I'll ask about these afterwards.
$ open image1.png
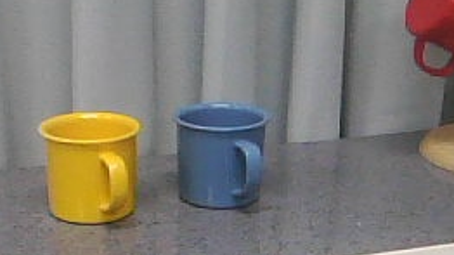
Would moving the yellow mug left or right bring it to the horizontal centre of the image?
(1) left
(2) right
2
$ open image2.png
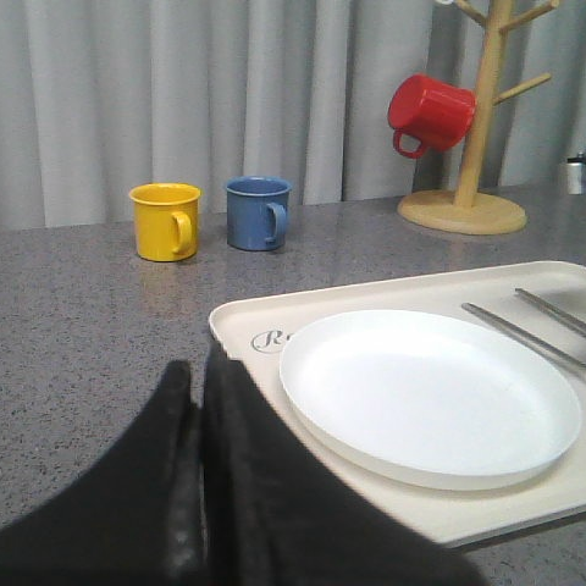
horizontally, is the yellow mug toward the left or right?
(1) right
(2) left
2
